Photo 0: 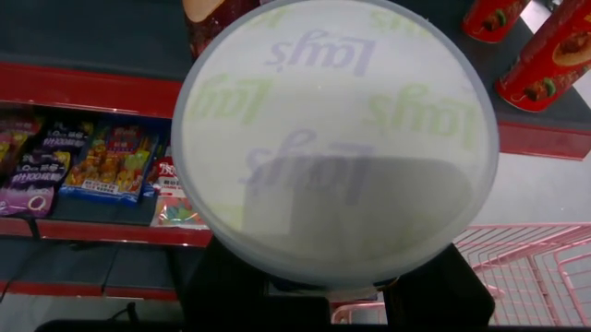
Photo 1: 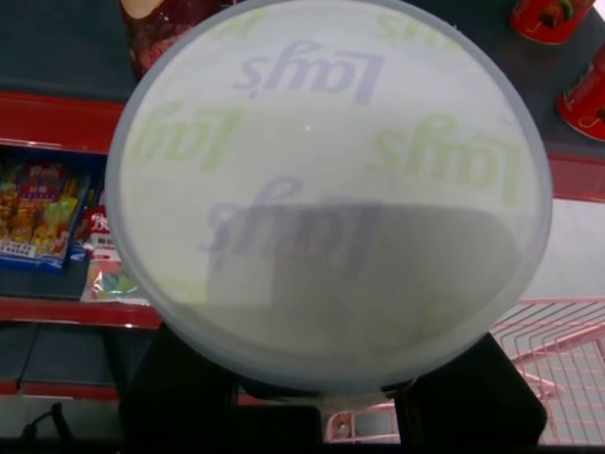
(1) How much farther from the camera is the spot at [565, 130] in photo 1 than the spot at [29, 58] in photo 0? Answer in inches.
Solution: 3.2 inches
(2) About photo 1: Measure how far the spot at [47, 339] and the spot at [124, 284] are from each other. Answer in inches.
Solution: 19.2 inches
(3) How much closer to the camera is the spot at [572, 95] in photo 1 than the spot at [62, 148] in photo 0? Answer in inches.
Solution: 13.0 inches
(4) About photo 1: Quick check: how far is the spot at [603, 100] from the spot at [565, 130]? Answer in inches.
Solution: 1.4 inches
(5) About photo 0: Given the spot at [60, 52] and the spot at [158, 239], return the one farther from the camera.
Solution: the spot at [158, 239]
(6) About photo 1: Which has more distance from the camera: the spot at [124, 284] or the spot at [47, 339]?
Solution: the spot at [47, 339]
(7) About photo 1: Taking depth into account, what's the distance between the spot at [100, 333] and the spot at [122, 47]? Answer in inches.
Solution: 33.1 inches
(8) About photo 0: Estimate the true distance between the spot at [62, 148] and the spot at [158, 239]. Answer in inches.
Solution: 12.8 inches
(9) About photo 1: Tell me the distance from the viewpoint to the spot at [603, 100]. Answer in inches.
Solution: 14.4 inches
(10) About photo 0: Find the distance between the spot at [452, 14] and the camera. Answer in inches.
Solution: 19.8 inches
